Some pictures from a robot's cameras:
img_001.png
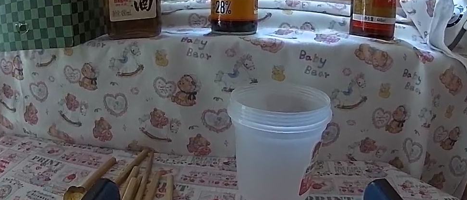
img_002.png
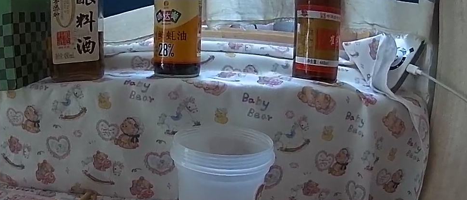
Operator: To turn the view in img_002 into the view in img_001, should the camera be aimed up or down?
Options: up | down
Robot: down
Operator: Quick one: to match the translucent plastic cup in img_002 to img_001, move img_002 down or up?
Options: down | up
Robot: up
